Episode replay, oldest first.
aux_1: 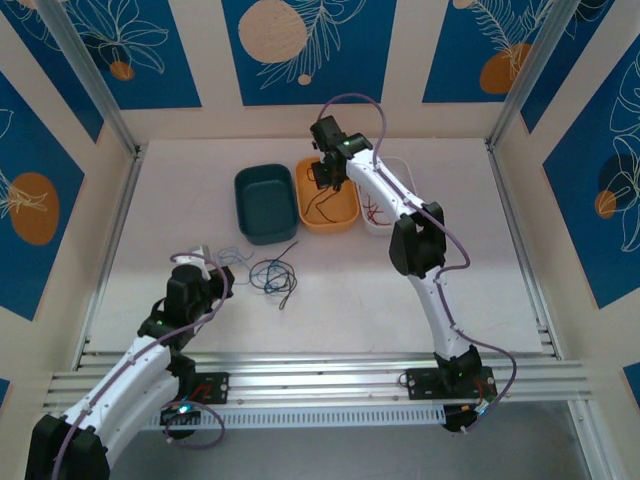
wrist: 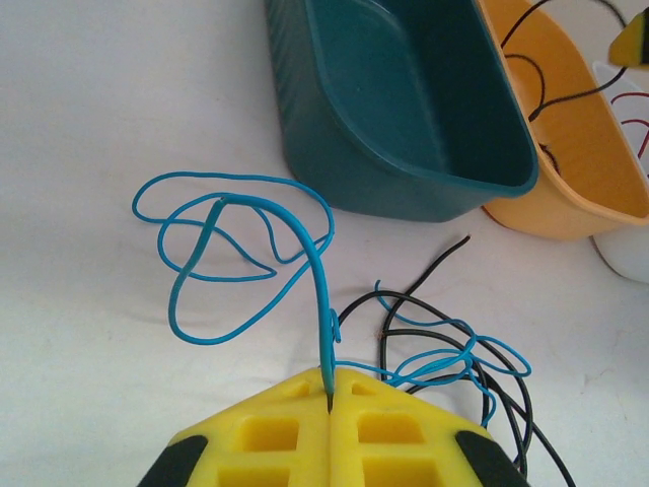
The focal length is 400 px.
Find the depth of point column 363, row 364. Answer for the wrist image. Somewhere near 20.5 cm.
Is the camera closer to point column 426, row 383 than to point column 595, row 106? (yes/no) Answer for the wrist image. yes
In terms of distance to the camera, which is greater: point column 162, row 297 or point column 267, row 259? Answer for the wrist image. Point column 267, row 259 lies farther out.
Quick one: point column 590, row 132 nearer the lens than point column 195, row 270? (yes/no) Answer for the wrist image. no
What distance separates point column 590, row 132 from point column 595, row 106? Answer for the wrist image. Somewhere around 2.7 cm.
